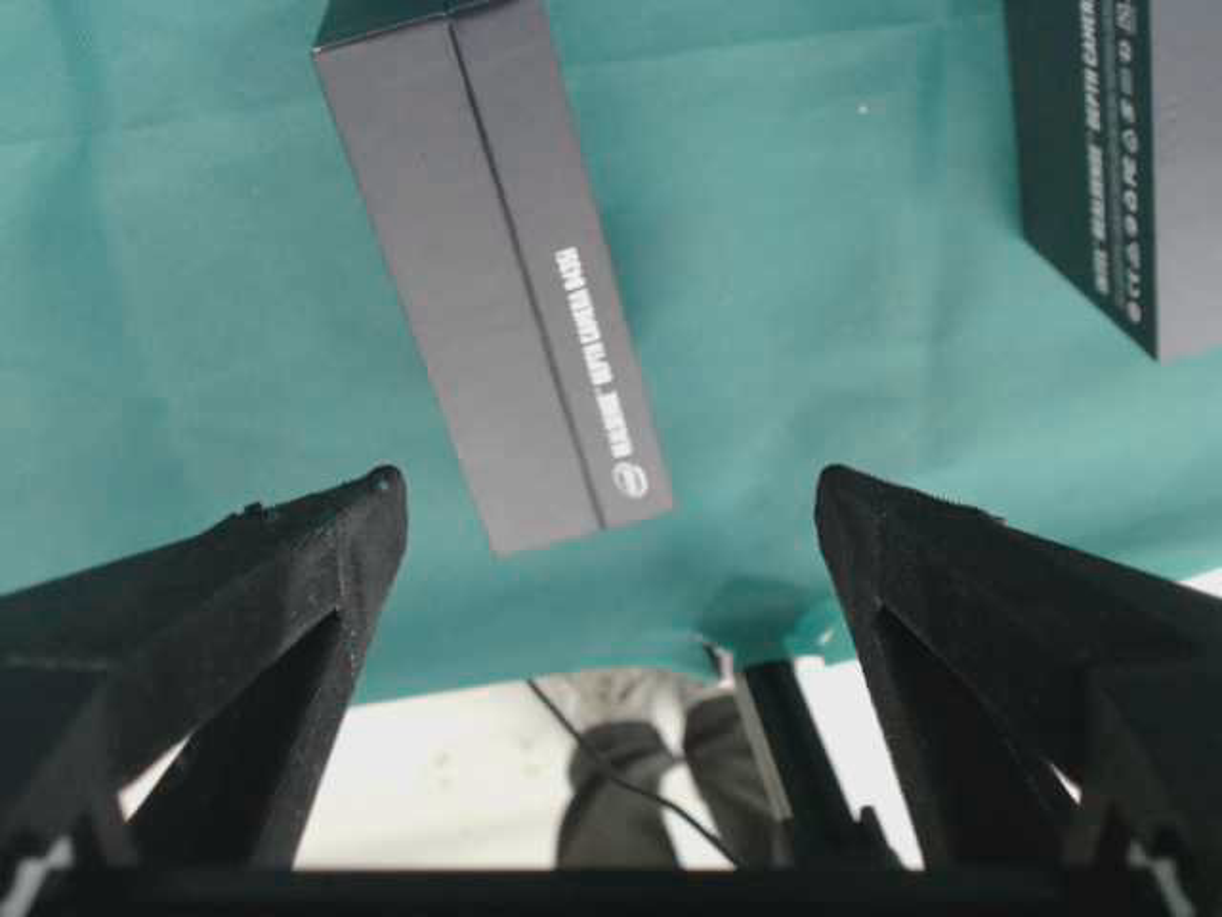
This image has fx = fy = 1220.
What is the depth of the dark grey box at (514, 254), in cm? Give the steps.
Physical size ≈ 5.1 cm
Edge pixels: (396, 285), (603, 231)
Apparent size = √((603 − 396)² + (285 − 231)²) = 214 px
Distance from the camera = focal length × physical size / apparent size = 1220 × 5.1 / 214 = 29.1 cm
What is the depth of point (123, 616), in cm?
10.4
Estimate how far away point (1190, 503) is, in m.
0.485
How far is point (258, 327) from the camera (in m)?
0.393
